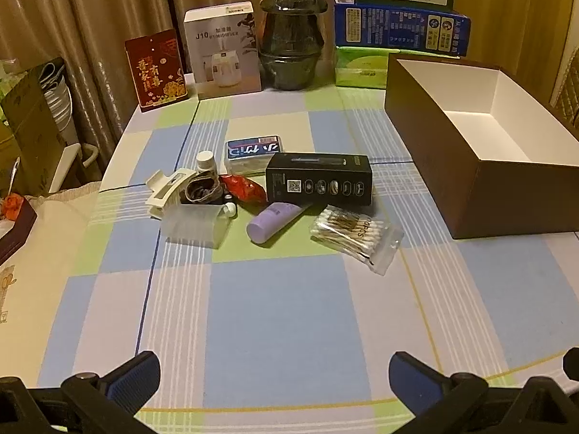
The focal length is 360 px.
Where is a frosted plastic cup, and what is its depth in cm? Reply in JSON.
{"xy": [198, 225], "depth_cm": 41.4}
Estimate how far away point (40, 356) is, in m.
0.638
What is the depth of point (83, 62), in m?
1.295
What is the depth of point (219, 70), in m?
0.633
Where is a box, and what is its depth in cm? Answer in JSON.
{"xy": [502, 167], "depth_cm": 31.3}
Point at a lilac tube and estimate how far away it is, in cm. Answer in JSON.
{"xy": [277, 214], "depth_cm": 41.3}
